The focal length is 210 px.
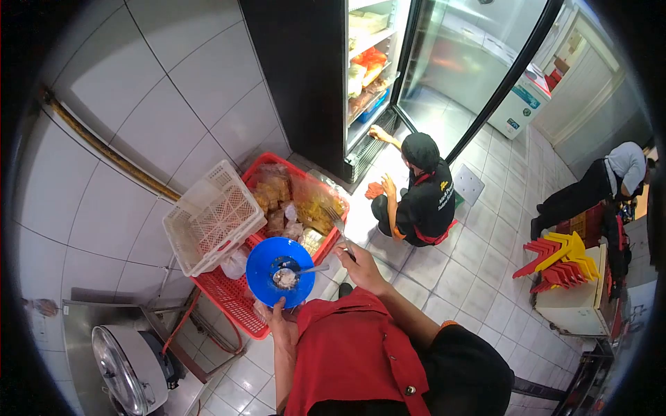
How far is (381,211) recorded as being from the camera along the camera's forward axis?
1.231 metres

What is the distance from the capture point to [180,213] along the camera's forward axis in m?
0.889

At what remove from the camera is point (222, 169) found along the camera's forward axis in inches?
36.78

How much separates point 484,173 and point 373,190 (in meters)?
1.169

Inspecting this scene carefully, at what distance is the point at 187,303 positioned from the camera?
127.8cm

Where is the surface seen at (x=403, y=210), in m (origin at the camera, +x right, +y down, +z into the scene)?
(0.341, -0.028, 1.072)

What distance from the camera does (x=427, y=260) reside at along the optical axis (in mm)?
1471

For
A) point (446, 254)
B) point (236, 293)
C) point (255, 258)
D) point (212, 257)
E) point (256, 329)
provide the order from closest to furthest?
1. point (255, 258)
2. point (212, 257)
3. point (256, 329)
4. point (236, 293)
5. point (446, 254)

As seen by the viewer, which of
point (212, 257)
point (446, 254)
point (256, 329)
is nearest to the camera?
point (212, 257)

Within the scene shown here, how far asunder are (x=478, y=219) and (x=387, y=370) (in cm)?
175.5

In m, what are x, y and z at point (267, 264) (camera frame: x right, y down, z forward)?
(-0.174, 0.118, 0.497)

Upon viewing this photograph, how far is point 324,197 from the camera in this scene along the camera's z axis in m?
1.064

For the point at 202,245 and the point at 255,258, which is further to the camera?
the point at 202,245

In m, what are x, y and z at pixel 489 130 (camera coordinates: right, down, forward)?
(1.736, -0.985, 1.840)

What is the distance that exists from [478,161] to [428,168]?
1221 millimetres

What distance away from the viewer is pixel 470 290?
1.365m

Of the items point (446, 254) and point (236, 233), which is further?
point (446, 254)

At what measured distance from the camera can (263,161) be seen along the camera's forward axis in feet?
3.625

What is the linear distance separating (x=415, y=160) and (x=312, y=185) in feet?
1.736

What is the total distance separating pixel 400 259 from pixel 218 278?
1255mm

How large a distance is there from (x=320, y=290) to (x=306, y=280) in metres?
0.984

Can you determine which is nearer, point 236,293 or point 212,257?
point 212,257

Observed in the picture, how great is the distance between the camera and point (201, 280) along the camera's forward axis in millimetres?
1130
